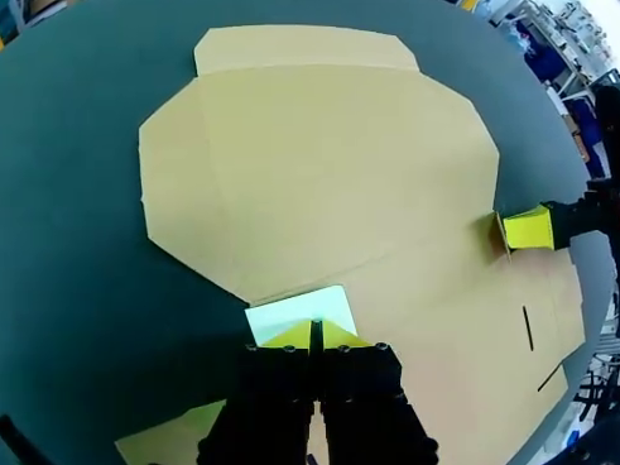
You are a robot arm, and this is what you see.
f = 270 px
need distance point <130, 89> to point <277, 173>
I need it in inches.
4.7 inches
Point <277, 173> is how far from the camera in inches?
5.2 inches
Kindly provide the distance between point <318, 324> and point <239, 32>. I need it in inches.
7.5 inches
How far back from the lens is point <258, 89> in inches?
5.6 inches
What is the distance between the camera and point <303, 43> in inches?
6.4 inches
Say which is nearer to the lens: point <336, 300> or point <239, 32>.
Point <336, 300>
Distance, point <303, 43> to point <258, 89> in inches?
2.4 inches
